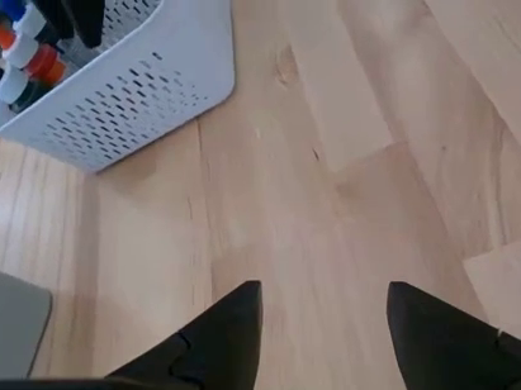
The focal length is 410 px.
**Relative to the small bottle at (31, 56), does the gripper go away from or toward it when sliding slightly left in the camera's view?**
toward

**Which sideways direction, right or left, would not bring the gripper nearer to the white cap at (9, 89) as the camera sees it?**
right

**The white cap at (9, 89) would end up on which side, right or left, if the picture were turned through 180°?**
right

**If this photo were mirrored left to right, would the small bottle at (31, 56) end up on the left half?**
no

